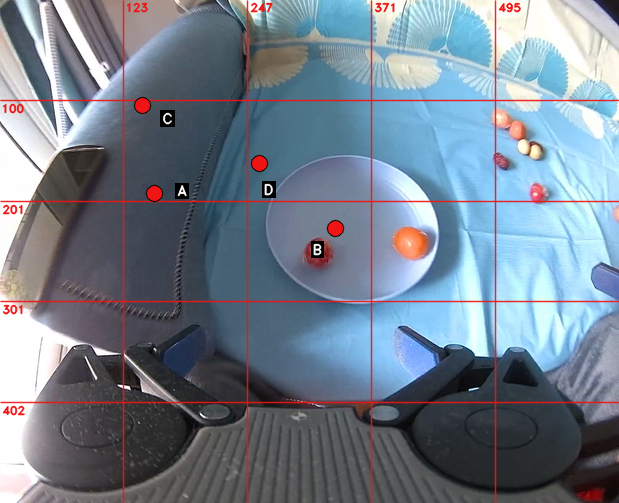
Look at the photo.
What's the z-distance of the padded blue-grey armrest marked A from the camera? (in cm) 26.0
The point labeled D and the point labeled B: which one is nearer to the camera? point labeled B
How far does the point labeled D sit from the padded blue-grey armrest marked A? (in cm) 18.3
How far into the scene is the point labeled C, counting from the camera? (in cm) 26.6
